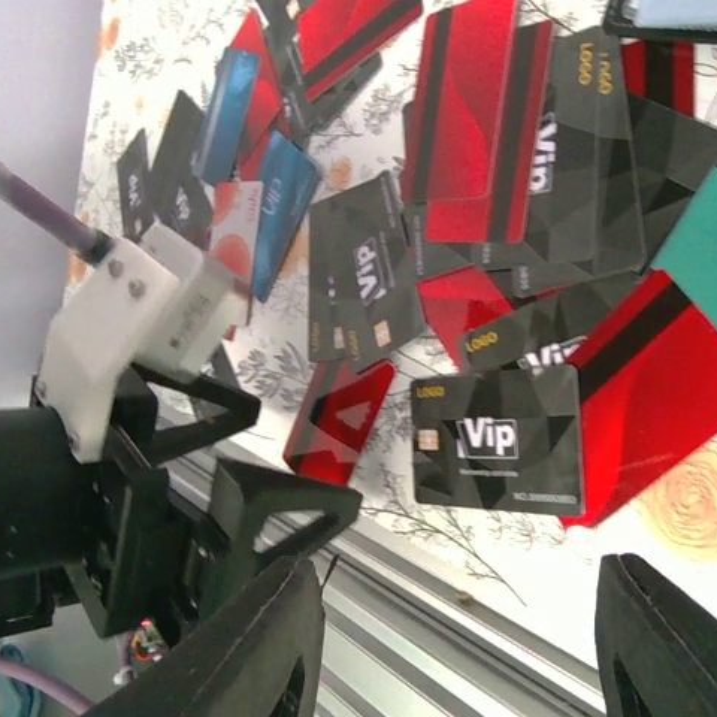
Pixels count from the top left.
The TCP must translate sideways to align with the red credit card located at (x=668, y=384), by 6 centimetres right.
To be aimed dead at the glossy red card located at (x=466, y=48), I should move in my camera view up.
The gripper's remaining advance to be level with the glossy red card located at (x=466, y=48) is 23 centimetres.
